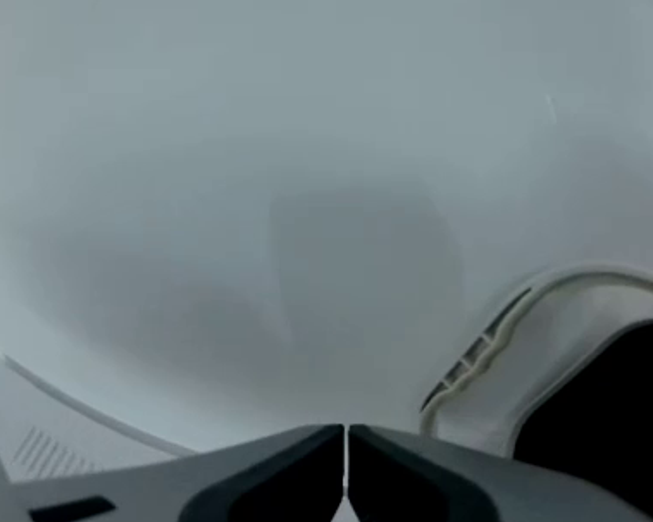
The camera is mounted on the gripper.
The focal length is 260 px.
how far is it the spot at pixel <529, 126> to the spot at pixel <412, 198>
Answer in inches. 2.7 in
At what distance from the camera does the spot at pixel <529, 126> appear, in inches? 3.9 in
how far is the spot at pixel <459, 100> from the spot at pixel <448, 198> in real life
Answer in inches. 1.8 in
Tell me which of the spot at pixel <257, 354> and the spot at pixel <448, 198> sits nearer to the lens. the spot at pixel <448, 198>
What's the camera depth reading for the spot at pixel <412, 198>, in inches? 4.6 in
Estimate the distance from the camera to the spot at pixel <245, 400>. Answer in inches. 7.0 in
